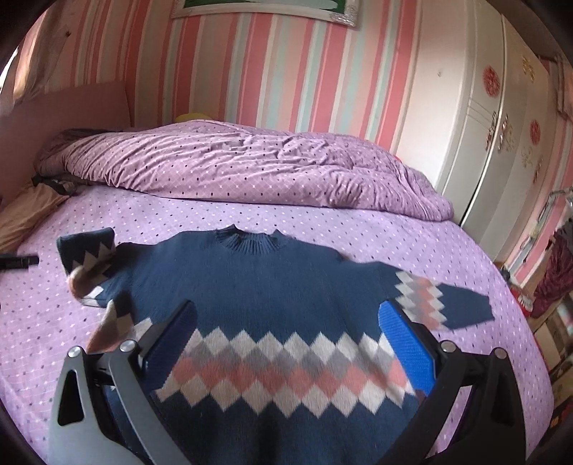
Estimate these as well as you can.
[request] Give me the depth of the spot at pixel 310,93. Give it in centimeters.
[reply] Roughly 132.4 cm.
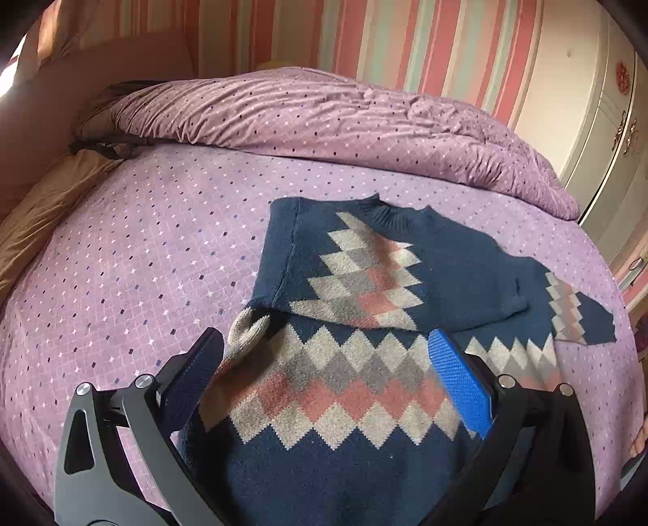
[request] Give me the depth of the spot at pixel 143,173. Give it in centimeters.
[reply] Roughly 53.7 cm.
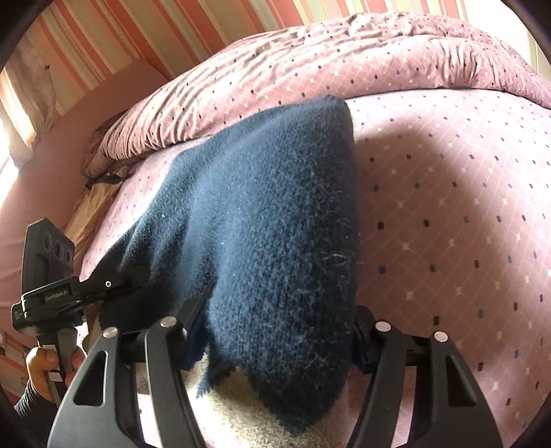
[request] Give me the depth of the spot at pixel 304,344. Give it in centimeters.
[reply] Roughly 6.3 cm.
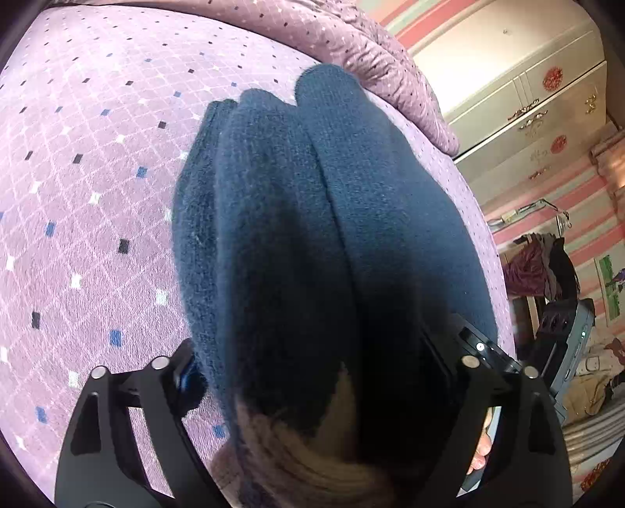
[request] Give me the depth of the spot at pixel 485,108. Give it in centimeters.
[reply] Roughly 87.0 cm.
